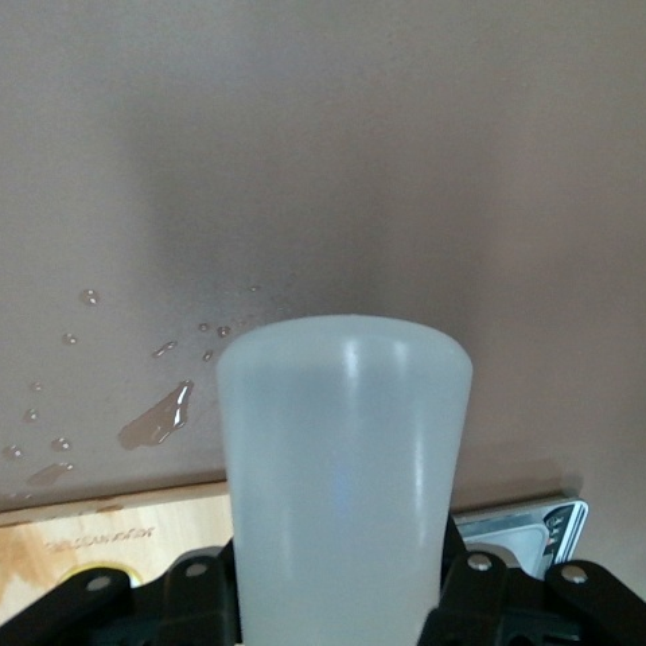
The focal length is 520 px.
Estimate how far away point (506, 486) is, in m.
0.490
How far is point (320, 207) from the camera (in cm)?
31.0
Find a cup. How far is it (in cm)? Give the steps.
Pixel: (345, 407)
Opposite edges: (228, 480), (452, 480)
Size in pixels = 452 − 228 = 224 px
Real size ≈ 5.1 cm
Distance = focal length × real size ÷ size in pixels = 520 × 5.1 ÷ 224 = 11.8 cm
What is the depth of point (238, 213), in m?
0.298
